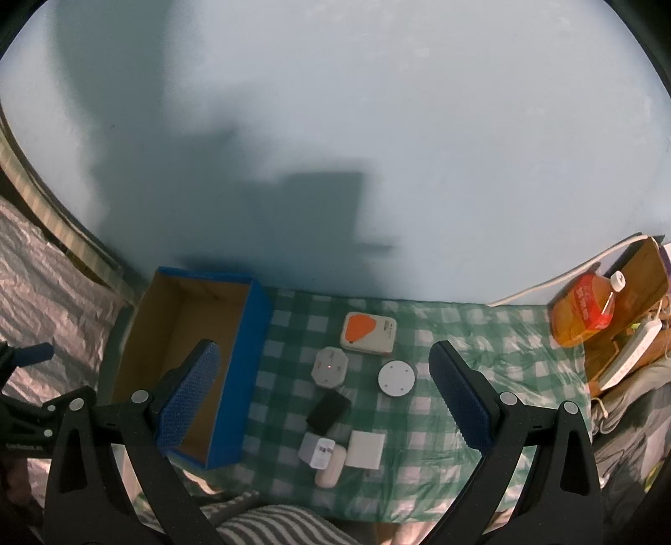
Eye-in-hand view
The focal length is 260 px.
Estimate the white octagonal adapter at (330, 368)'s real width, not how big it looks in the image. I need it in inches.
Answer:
Roughly 2.2 inches.
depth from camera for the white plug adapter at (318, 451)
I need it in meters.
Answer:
Roughly 0.304 meters.
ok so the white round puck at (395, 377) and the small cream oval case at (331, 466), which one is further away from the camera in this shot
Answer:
The white round puck.
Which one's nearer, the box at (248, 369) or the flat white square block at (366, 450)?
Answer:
The flat white square block.
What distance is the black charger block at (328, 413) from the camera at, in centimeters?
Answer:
Roughly 35.0 centimeters.
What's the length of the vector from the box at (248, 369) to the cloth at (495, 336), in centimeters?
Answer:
Roughly 46.4 centimeters.
